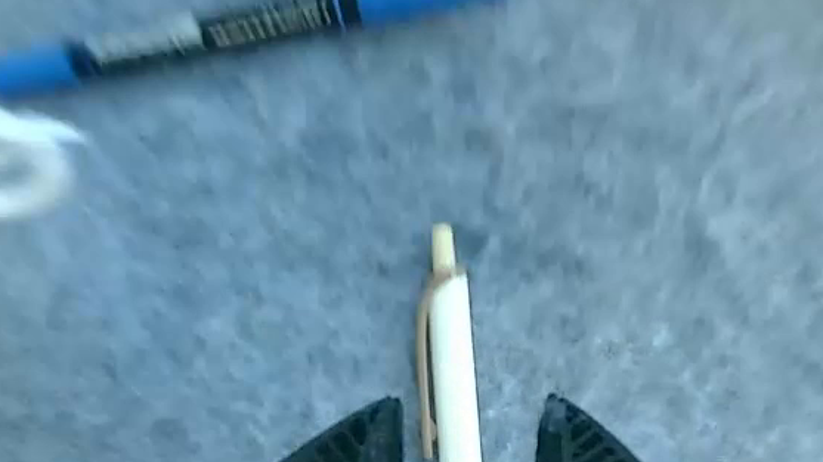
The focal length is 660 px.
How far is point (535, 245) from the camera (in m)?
0.17
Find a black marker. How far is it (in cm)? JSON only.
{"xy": [241, 27], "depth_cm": 17.3}
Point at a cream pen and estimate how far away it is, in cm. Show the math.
Position in the image: (457, 439)
Edges: (421, 438), (479, 433)
Size in the image = sqrt((479 - 421)^2 + (438 - 433)^2) = 58 px
Physical size ≈ 1.5 cm
Depth = focal length * physical size / size in the image = 660 * 1.5 / 58 = 17.1 cm
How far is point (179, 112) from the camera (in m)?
0.17
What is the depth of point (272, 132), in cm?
17.5
